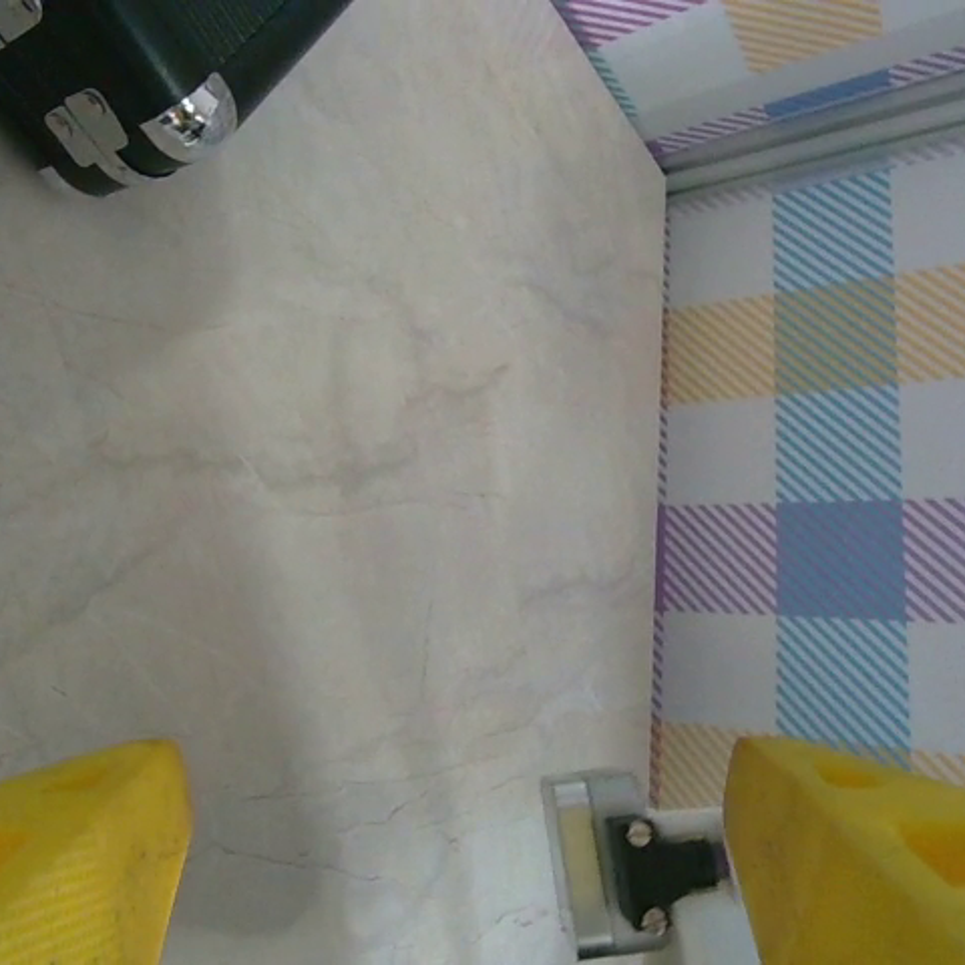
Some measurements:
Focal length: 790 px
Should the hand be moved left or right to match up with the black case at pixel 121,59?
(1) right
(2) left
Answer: (2) left
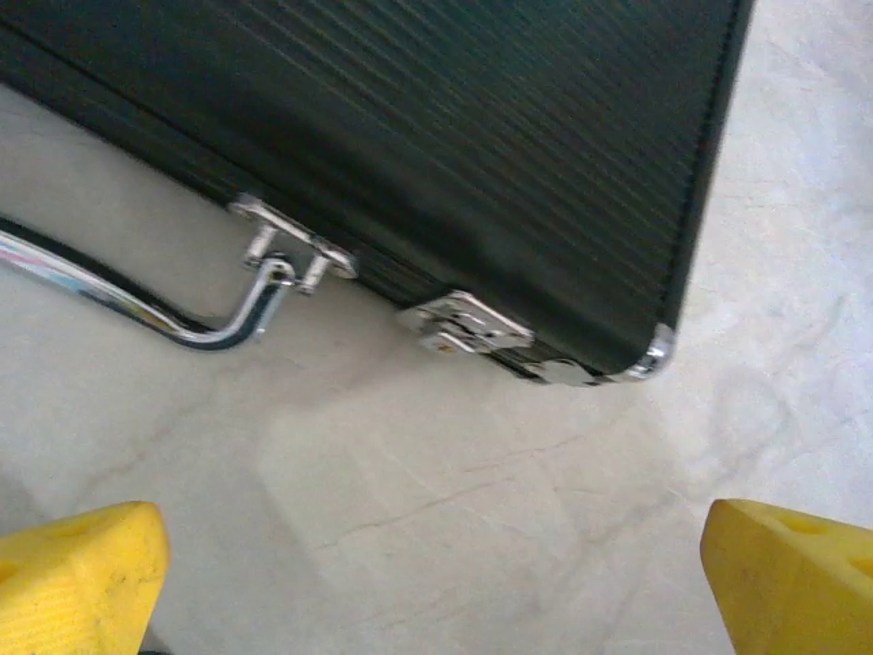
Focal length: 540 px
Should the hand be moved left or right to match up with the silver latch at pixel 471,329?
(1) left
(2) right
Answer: (2) right
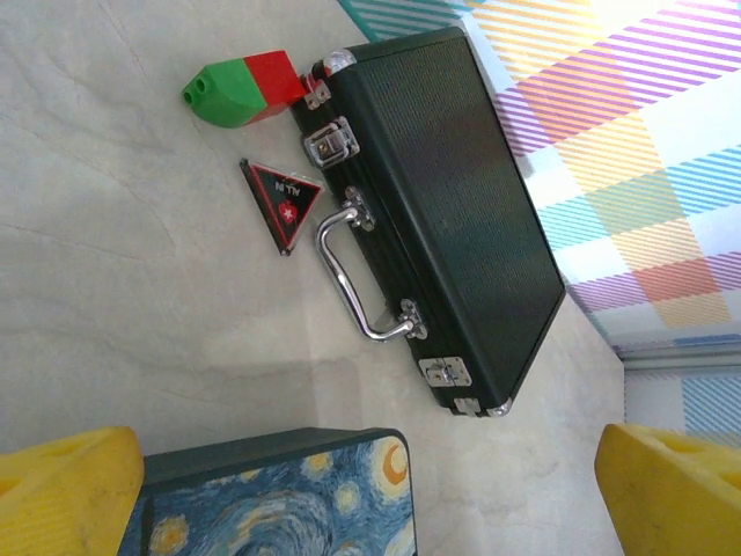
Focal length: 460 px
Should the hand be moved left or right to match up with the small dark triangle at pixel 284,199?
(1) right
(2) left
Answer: (2) left
